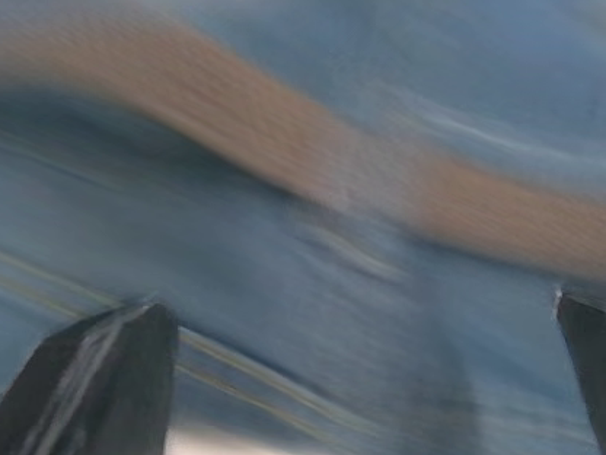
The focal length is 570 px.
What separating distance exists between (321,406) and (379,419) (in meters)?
0.013

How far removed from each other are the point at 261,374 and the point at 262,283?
2.0 centimetres

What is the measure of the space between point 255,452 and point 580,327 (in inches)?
2.74

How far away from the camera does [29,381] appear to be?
67mm

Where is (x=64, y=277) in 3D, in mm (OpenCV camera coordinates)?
(-53, 11, 131)

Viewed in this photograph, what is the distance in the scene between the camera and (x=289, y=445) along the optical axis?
4.84 inches

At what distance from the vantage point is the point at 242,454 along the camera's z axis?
11.9 cm

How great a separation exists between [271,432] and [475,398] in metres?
0.044

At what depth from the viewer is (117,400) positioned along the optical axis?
0.069 meters

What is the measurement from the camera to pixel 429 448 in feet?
0.393

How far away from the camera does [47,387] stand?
2.59 inches

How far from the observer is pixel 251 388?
124mm

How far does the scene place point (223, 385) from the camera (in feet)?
0.408

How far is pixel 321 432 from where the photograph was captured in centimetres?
12.4

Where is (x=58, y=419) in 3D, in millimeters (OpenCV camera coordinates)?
(-26, 21, 62)

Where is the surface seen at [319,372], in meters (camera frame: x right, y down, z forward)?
(0.004, 0.031, 0.124)

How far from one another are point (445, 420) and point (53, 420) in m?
0.085
